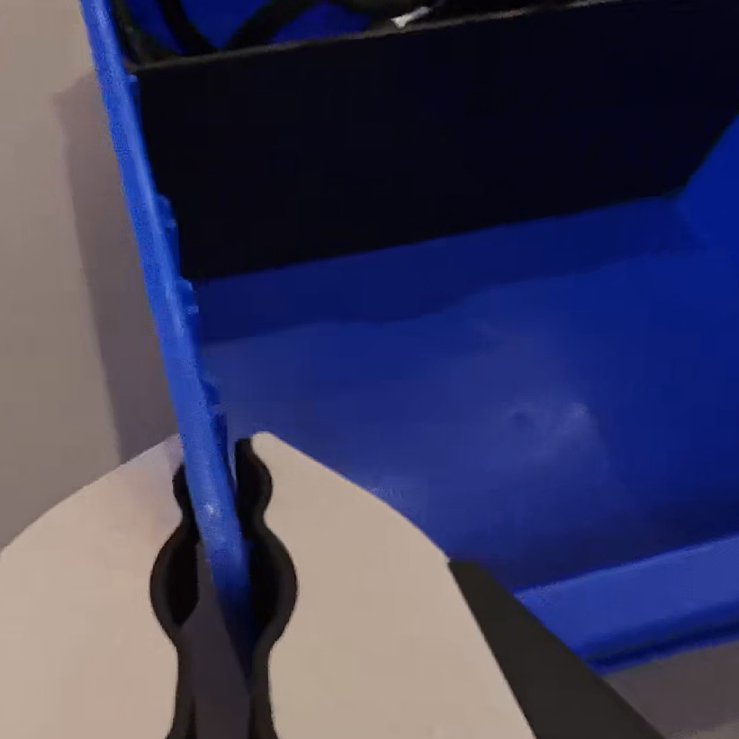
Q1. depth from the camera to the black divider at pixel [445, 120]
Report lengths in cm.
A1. 22 centimeters.

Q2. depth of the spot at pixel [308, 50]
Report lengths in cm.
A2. 19 centimeters.

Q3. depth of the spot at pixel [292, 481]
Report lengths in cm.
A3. 11 centimeters.

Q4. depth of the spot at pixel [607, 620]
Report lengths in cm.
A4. 14 centimeters.

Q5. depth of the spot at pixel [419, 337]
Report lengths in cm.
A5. 24 centimeters.

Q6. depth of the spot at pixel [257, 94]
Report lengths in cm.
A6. 19 centimeters.

